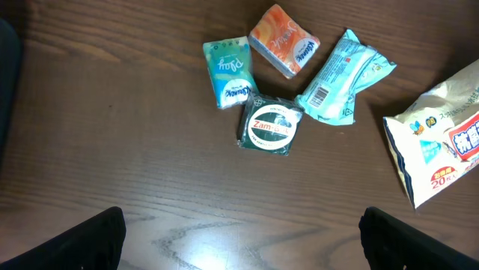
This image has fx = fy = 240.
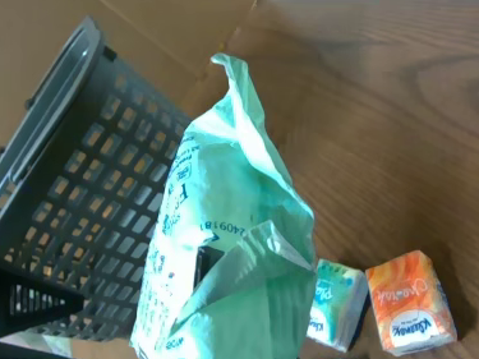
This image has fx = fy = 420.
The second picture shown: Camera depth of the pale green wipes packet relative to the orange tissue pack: closer.
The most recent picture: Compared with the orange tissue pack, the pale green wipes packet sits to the left in the photo.
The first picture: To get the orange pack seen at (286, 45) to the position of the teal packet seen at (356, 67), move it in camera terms 0.085 meters right, 0.023 meters down and 0.006 meters forward.
